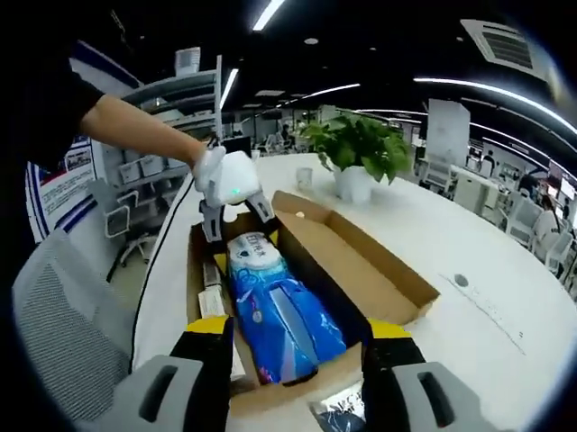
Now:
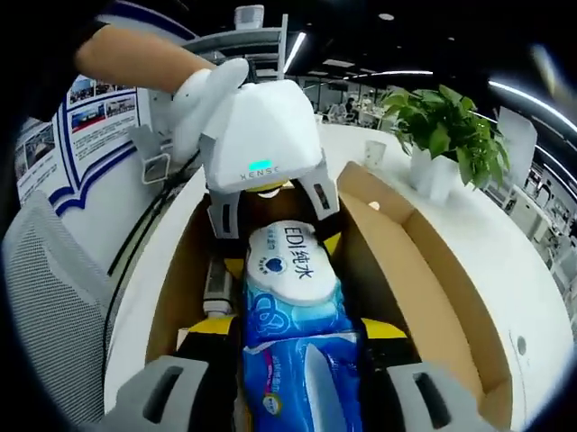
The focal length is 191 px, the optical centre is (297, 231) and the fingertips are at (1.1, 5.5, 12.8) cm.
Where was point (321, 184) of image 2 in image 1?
[262, 203]
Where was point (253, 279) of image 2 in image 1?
[235, 261]
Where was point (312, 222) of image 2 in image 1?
[261, 230]
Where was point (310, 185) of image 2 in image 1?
[256, 204]
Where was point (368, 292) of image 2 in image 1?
[303, 266]
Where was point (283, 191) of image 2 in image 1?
[240, 215]
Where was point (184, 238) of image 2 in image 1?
[189, 248]
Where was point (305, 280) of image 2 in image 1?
[262, 257]
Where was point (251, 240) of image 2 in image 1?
[228, 246]
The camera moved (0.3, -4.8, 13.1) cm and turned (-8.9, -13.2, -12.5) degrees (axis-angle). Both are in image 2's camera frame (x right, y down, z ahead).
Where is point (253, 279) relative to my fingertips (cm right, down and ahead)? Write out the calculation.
Match in image 1: (235, 261)
Lens distortion: small
With the camera's turn undone = (235, 261) rotated by (8.9, 13.2, 12.5) degrees = (280, 222)
Parallax in y = 222 - 279 = -57 px
Pixels from centre = 222 - 231 = -9 px
Depth = (focal length * move down - pixels from centre * move ahead) / parallax = (191 * (-4.8) - (-9) * 13.1) / (-57) = (-916.8 - (-117.9)) / (-57) = -798.9 / (-57) = 14.0 cm
Right of the camera ≈ -3.4 cm
Down from the camera ≈ 3.7 cm
From the fingertips = (right, down, depth) - fingertips = (-3.4, 3.7, 14.0) - (1.1, 5.5, 12.8) = (-4.5, -1.8, 1.2) cm
Would the fingertips close on that exact spot? no
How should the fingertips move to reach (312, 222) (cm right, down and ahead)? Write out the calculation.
Match in image 1: (261, 230)
Lens distortion: small
With the camera's turn undone = (261, 230) rotated by (8.9, 13.2, 12.5) degrees = (309, 197)
Parallax in y = 197 - 222 = -25 px
Pixels from centre = 197 - 231 = -34 px
Depth = (focal length * move down - pixels from centre * move ahead) / parallax = (191 * (-4.8) - (-34) * 13.1) / (-25) = (-916.8 - (-445.4)) / (-25) = -471.4 / (-25) = 18.9 cm
Right of the camera = (x - centre x) * depth / focal length = (312 - 297) * 18.9 / 191 = 1.5 cm
Down from the camera = (y - centre y) * depth / focal length = (222 - 231) * 18.9 / 191 = -0.9 cm
From the fingertips = (right, down, depth) - fingertips = (1.5, -0.9, 18.9) - (1.1, 5.5, 12.8) = (0.4, -6.4, 6.1) cm
Would the fingertips close on that exact spot? no
